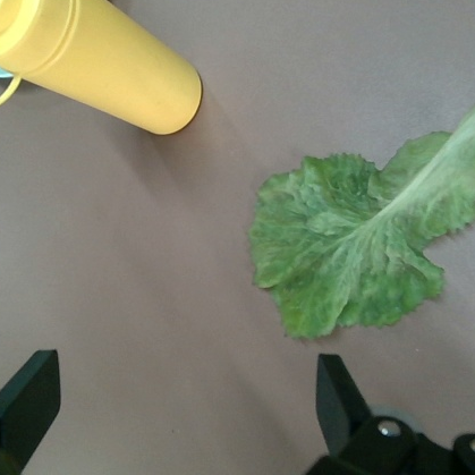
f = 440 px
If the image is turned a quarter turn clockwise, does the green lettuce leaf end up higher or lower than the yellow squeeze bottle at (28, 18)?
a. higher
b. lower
b

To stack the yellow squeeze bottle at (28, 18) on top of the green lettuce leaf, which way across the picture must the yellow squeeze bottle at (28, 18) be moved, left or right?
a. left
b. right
b

